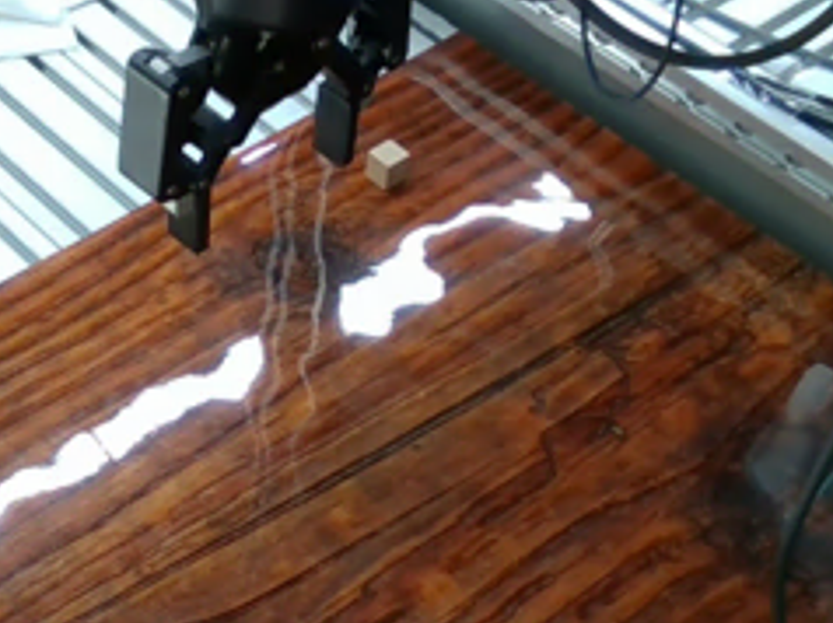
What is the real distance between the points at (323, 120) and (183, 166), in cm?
10.4
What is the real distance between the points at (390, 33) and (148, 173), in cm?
13.3
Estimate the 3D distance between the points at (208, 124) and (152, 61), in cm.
4.6
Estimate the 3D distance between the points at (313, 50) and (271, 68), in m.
0.031
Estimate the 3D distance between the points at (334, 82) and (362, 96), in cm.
1.6
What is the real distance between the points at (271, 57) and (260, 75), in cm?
0.8
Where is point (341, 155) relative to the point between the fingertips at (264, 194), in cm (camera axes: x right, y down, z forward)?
3.6, -2.0, 1.1
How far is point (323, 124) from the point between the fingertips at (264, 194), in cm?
4.6
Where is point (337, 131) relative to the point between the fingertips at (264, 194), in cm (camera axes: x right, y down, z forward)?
3.4, -3.0, 0.4
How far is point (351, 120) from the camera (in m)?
0.739
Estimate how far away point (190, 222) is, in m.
0.710
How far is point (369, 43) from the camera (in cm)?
73.2
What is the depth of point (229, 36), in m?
0.646
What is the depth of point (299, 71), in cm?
68.8
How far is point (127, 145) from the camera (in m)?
0.673
